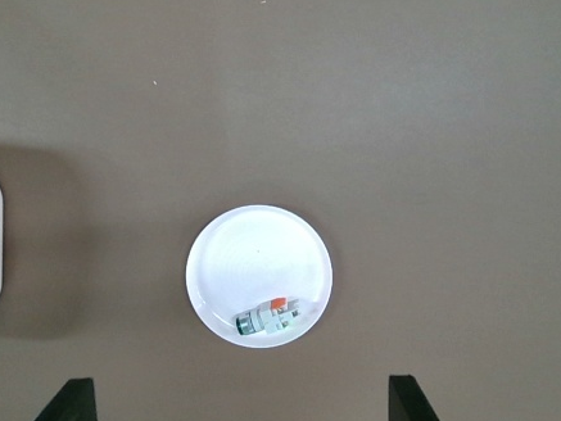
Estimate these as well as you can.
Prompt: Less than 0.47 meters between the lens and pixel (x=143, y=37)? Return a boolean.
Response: false

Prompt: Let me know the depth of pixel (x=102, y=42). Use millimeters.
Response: 615

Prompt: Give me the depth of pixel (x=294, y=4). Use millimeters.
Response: 603

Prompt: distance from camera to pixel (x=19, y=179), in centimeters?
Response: 63.9

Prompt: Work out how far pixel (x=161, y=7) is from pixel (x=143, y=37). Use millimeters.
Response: 44

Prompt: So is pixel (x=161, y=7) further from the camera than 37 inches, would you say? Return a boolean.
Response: false

